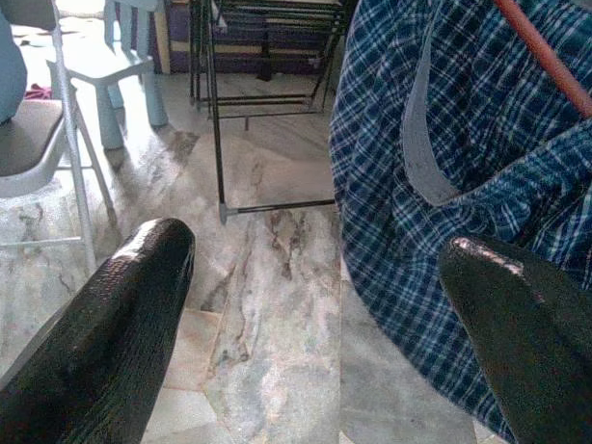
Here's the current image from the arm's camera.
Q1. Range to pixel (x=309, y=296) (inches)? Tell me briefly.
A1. 42.6 inches from the camera.

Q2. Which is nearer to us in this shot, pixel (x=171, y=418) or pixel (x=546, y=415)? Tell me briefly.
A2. Going with pixel (x=546, y=415).

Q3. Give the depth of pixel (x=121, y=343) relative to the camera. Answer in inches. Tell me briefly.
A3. Looks like 2.5 inches.

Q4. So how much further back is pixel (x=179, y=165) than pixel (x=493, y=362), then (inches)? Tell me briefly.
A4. Pixel (x=179, y=165) is farther by 54.6 inches.

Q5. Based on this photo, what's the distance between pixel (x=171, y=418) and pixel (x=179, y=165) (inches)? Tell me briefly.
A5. Around 36.1 inches, point to point.

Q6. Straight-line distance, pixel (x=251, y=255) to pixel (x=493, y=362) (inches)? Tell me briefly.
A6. Straight line: 43.4 inches.

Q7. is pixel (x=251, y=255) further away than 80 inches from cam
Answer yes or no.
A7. No.

